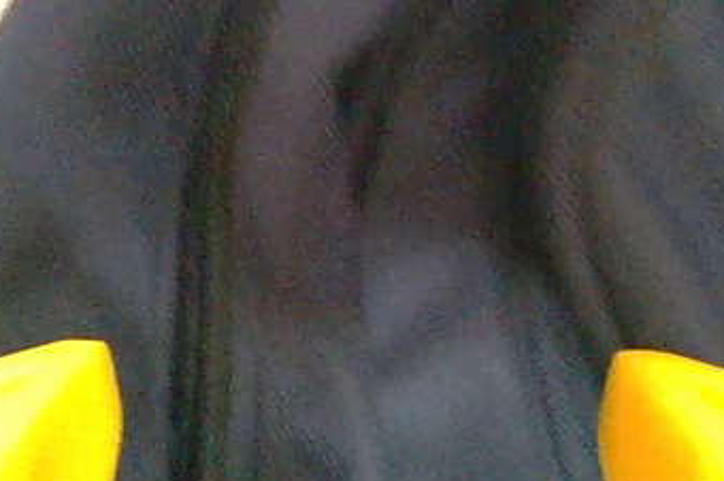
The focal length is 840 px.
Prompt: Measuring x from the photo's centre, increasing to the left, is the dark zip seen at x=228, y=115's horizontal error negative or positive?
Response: Positive

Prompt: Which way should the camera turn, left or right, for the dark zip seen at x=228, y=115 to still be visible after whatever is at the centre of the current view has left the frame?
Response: Left

